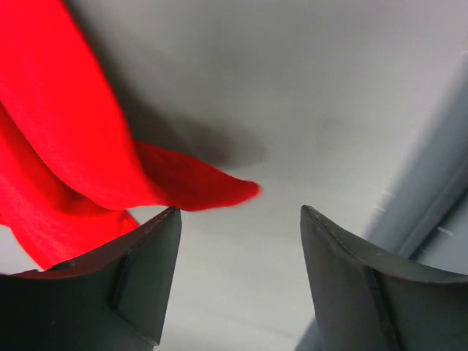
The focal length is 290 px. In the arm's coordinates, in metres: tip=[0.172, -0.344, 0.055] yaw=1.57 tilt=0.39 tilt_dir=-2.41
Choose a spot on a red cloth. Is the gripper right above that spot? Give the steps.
Red cloth: at (74, 170)
Going straight down, the gripper lands at: (250, 188)
Error right in the image ~ -0.099 m
Error up in the image ~ 0.013 m
Image right, in the arm's axes = (cos(yaw), sin(yaw)) = (cos(1.57), sin(1.57)) = (0.001, 1.000)
Image up, in the arm's axes = (-sin(yaw), cos(yaw)) = (-1.000, 0.001)
Move = error right * image right + error up * image up = -0.099 * (0.001, 1.000) + 0.013 * (-1.000, 0.001) = (-0.013, -0.099) m
New position = tip + move = (0.172, -0.344) + (-0.013, -0.099) = (0.159, -0.443) m
Distance to move = sqrt((-0.013)**2 + (-0.099)**2) = 0.100 m
Lined up (within 0.02 m)? 0.100 >= 0.02, so no
